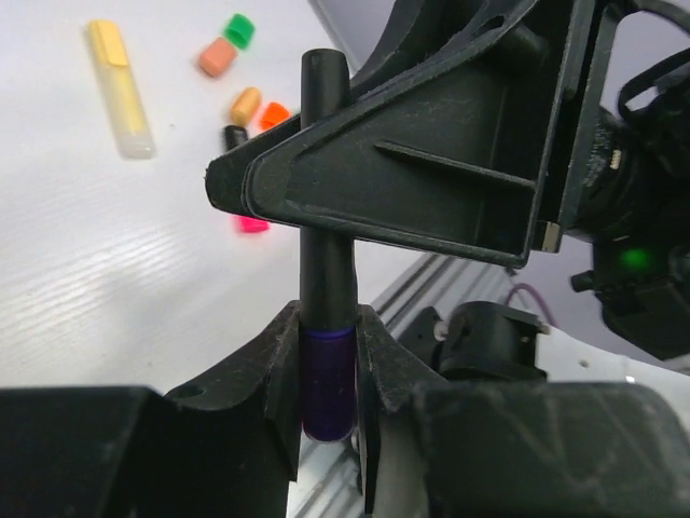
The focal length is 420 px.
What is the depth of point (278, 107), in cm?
43.5
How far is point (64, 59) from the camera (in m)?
0.320
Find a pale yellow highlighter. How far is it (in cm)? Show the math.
Location: (133, 134)
Edges: (98, 20), (140, 158)
Apparent size = √((140 − 98)² + (158 − 20)²) = 144 px
Physical size ≈ 11.5 cm
Distance = focal length × physical size / apparent size = 420 × 11.5 / 144 = 33.5 cm
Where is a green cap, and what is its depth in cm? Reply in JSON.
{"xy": [238, 31], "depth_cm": 43.2}
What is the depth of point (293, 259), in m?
0.402
